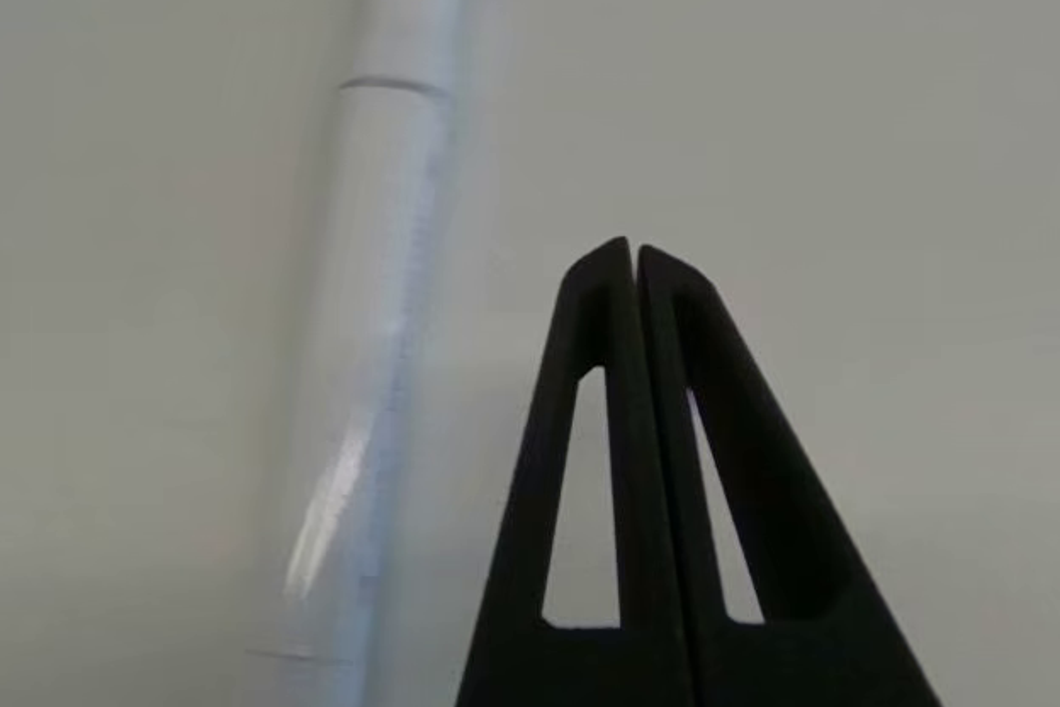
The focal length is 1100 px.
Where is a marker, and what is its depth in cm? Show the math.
Location: (306, 660)
Edges: (297, 386), (395, 403)
Apparent size = √((395 − 297)² + (403 − 386)²) = 99 px
Physical size ≈ 1.5 cm
Distance = focal length × physical size / apparent size = 1100 × 1.5 / 99 = 16.7 cm
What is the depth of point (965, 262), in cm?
18.3
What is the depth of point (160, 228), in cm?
18.0
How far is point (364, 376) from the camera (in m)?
0.168
